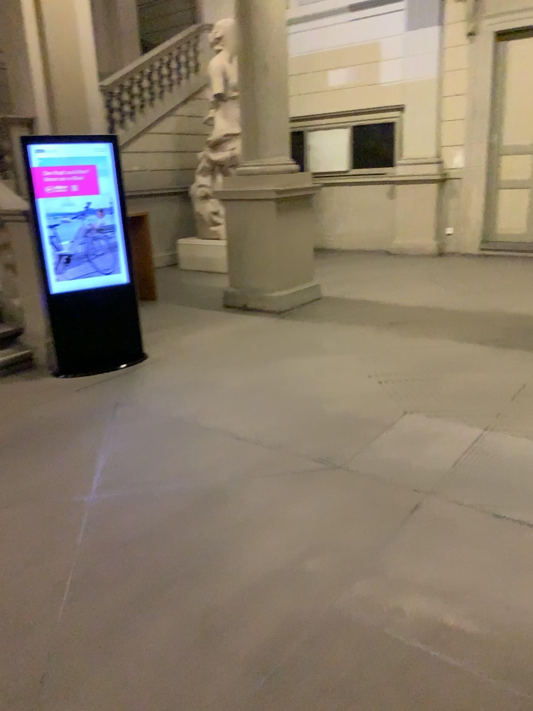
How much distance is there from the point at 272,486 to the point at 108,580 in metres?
0.93

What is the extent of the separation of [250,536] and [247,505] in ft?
0.79

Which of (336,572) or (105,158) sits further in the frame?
(105,158)

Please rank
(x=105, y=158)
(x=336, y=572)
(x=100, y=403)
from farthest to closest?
(x=105, y=158) → (x=100, y=403) → (x=336, y=572)

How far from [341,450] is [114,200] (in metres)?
2.88

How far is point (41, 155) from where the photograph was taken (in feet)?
14.5

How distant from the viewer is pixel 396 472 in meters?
3.00

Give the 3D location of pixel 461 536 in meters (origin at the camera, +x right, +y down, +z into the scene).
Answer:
(0.81, 0.78, 2.45)

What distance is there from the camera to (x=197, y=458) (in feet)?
10.6

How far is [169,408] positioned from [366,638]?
2325 mm

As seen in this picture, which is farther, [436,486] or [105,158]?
[105,158]

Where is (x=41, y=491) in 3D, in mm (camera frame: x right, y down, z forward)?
(-1128, 726, 2971)

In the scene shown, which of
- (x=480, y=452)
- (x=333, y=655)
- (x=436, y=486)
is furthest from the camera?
(x=480, y=452)

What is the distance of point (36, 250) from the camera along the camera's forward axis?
4.70 m

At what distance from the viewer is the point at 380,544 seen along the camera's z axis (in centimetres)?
243

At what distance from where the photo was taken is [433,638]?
1.93m

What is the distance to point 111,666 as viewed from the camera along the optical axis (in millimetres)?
1889

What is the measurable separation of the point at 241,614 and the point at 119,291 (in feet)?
11.0

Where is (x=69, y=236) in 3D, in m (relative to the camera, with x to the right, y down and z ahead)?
(-1.54, -0.88, 4.64)

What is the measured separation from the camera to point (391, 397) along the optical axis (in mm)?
3986

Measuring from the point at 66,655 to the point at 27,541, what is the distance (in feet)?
2.44

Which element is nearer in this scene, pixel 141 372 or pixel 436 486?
pixel 436 486

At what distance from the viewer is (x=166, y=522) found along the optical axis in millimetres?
2658
